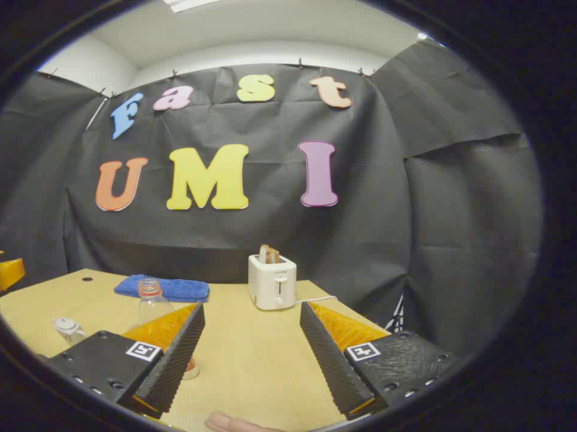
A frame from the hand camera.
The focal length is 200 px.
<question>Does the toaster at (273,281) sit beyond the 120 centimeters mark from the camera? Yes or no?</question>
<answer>no</answer>
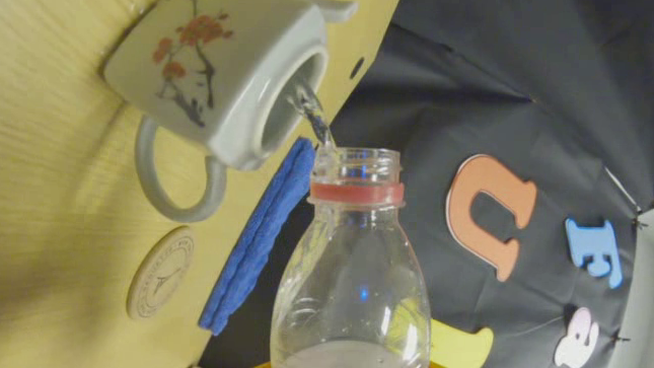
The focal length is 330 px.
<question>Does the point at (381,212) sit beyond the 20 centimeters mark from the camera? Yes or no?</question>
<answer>no</answer>
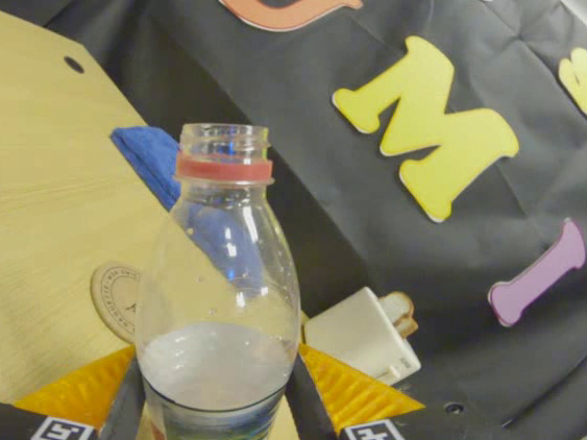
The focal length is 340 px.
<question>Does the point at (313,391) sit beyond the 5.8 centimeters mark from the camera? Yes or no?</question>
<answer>yes</answer>
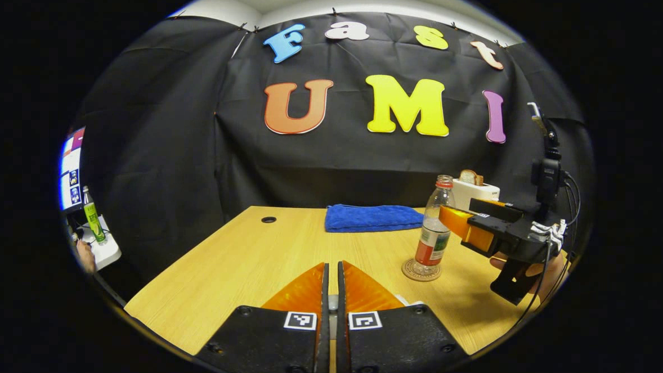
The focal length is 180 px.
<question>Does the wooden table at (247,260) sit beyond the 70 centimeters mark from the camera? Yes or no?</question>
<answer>no</answer>
